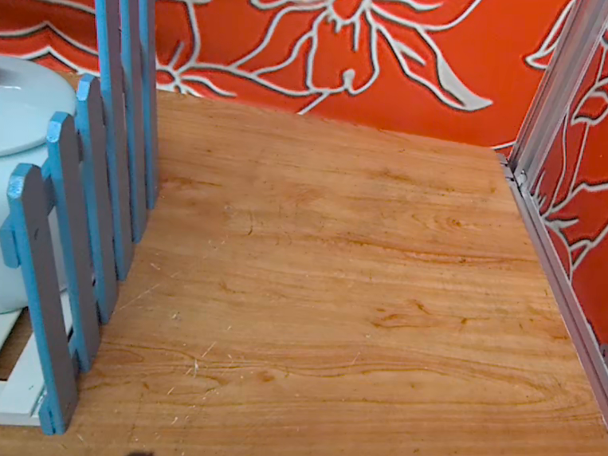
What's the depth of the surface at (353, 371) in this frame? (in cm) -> Estimated at 40.7 cm.
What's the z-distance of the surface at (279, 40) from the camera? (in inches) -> That's 24.5 in.
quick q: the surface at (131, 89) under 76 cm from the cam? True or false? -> true
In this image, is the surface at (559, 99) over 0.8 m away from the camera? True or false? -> false
